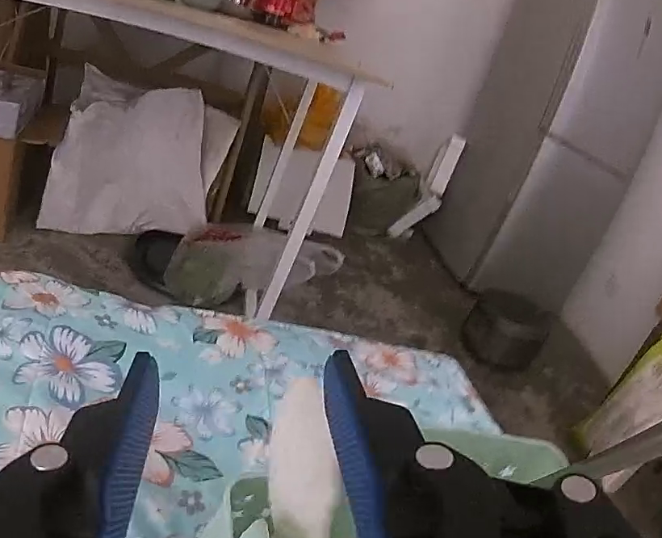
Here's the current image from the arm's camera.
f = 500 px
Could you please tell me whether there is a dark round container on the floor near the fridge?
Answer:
Yes, there is a dark round container on the floor by the fridge.
How far are the spot at (305,473) and the white desk at (111,5) from each other? Roughly is fine.
Answer:
3 feet
Give me the range from the camera to the grey fridge at (580,110). Roughly is fine.
Answer:
6 feet
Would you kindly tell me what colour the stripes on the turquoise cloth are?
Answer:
It has flowers, not stripes.
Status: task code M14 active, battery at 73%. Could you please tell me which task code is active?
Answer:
The active task code is M14.
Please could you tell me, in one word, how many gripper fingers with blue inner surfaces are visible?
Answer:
Two
What's the range from the camera to the spot at pixel (161,179)? Roughly is fine.
Answer:
5 feet
